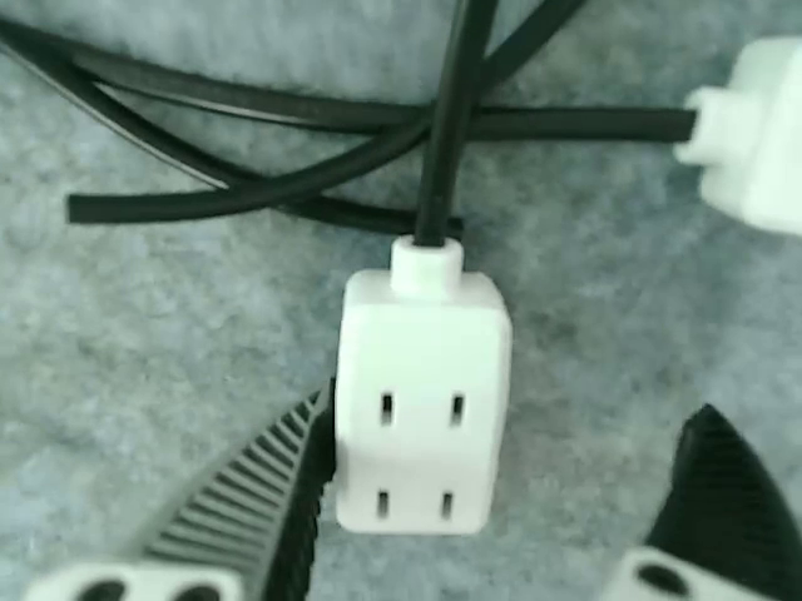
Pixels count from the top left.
how wide would u say the white two-prong plug @ (421, 395) is about 29 millimetres
